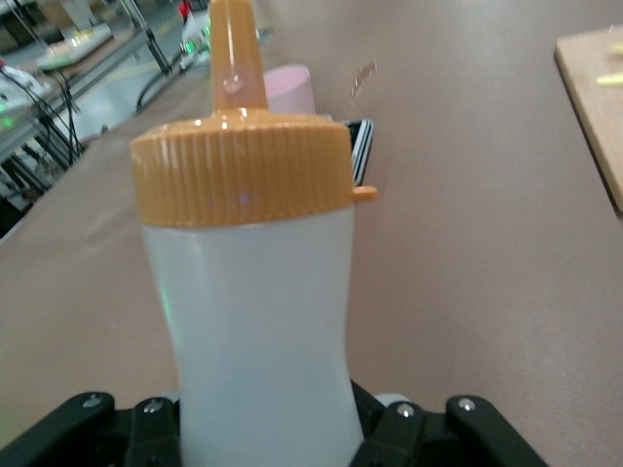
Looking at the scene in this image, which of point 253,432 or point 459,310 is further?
point 459,310

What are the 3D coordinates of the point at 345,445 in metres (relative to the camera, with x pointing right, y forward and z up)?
(0.007, 0.090, -0.051)

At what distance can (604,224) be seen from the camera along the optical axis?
1.055ft

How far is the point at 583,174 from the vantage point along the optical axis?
0.36 metres

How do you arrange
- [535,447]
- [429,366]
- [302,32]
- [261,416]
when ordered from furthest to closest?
[302,32], [429,366], [535,447], [261,416]

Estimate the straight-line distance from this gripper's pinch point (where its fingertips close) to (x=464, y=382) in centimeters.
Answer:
16.6

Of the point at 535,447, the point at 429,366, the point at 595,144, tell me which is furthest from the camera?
the point at 595,144

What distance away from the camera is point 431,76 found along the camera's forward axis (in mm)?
586

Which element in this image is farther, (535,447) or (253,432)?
(535,447)

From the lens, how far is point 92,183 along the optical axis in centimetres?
69.7

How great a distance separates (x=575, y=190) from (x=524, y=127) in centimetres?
11.7

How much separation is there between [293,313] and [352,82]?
24.59 inches

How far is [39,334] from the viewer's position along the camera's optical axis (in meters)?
0.45

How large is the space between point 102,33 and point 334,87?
5.076 ft

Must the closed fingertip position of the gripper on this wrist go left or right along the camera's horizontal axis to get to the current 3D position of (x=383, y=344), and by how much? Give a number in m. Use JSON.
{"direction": "right", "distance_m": 0.067}

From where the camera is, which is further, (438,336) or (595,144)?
(595,144)

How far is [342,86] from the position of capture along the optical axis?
65.7 cm

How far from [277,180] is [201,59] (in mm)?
1029

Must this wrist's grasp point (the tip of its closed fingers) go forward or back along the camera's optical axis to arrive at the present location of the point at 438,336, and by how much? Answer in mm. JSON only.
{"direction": "forward", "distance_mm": 136}

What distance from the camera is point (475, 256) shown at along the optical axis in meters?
0.34

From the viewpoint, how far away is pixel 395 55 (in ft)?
2.21

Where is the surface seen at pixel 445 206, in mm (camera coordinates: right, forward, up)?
(137, 391, 30)

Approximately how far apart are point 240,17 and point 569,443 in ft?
0.94

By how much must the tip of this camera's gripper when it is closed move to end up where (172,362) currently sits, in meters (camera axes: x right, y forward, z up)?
(-0.125, 0.198, -0.063)

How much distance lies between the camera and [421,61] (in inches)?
24.80

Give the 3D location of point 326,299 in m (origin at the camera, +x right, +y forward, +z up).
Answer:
(0.004, 0.109, -0.019)

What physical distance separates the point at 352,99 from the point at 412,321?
417mm
